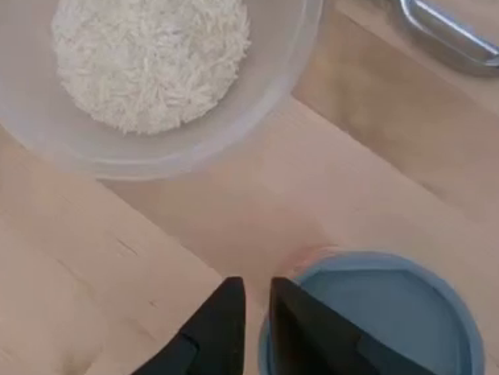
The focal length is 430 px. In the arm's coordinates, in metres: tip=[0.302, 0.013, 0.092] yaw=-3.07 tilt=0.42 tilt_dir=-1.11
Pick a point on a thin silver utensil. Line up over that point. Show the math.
Thin silver utensil: at (454, 32)
Spot straight below the gripper: (279, 263)
Gap right in the picture: about 0.082 m
Gap up in the picture: about 0.110 m
Picture right, in the arm's axes = (cos(yaw), sin(yaw)) = (cos(-3.07), sin(-3.07)) = (-0.997, -0.072)
Picture up, in the arm's axes = (-sin(yaw), cos(yaw)) = (0.072, -0.997)
Move = gap right * picture right + gap up * picture up = 0.082 * (-0.997, -0.072) + 0.110 * (0.072, -0.997) = (-0.074, -0.116) m
Goal = tip + move = (0.302, 0.013) + (-0.074, -0.116) = (0.228, -0.103) m
Distance to move = sqrt((-0.074)^2 + (-0.116)^2) = 0.138 m
Lined up already (within 0.02 m)? 0.138 >= 0.02, so no
